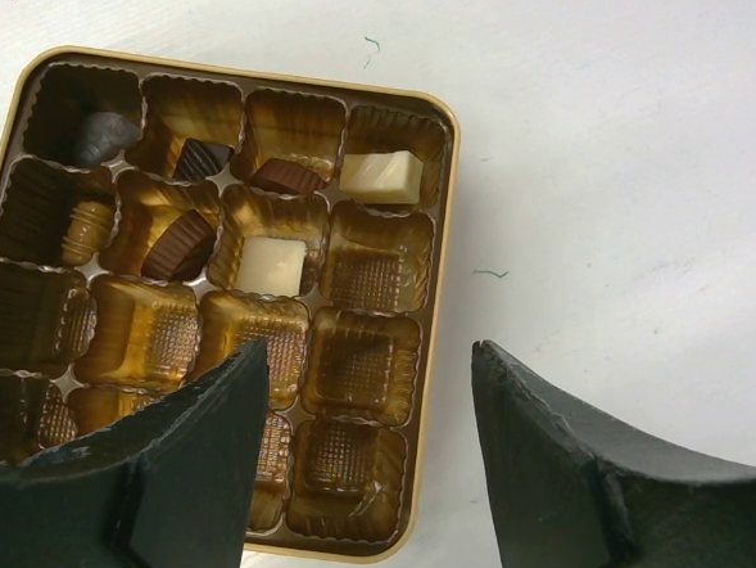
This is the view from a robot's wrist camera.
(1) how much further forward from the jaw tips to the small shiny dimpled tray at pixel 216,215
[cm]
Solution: About 9.5 centimeters
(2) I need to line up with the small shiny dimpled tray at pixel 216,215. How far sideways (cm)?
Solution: Left 6.7 centimeters
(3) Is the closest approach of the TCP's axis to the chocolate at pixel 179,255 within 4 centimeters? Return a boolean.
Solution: False
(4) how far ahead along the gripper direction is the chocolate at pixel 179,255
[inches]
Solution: About 3.1 inches
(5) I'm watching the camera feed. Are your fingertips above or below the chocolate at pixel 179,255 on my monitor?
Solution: Below
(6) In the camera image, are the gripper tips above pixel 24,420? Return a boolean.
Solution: True
